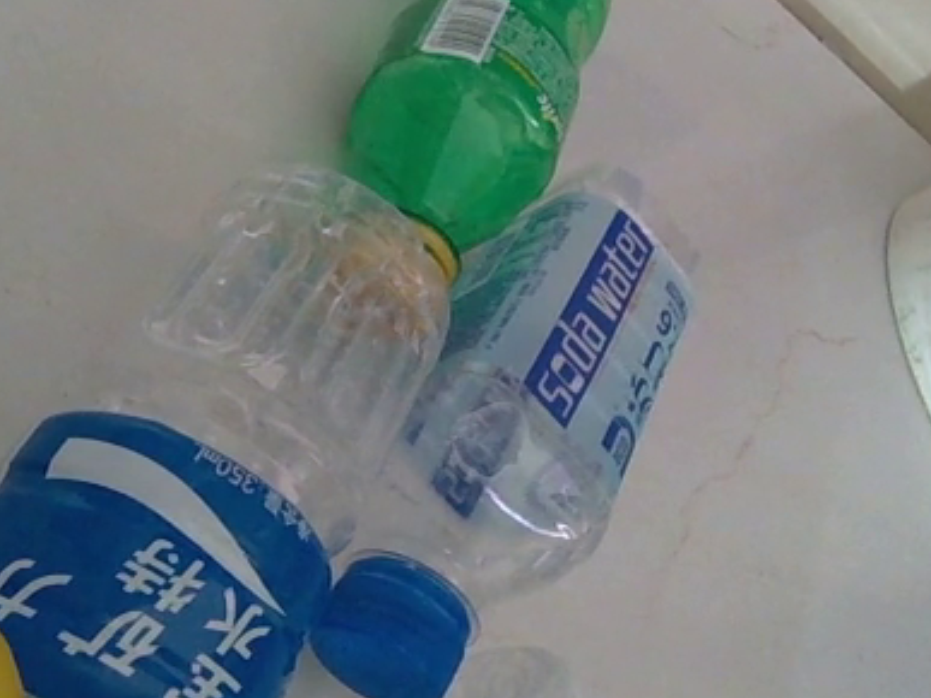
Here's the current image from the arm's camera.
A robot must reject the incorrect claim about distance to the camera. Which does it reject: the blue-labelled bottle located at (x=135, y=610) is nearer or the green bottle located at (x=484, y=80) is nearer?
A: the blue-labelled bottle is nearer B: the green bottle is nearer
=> B
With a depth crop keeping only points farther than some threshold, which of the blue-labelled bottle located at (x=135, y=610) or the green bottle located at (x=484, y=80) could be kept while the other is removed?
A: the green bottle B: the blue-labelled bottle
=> A
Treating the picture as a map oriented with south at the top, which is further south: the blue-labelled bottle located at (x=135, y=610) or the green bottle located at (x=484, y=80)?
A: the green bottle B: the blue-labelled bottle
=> A
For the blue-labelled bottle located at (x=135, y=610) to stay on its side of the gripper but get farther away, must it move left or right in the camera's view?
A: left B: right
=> A
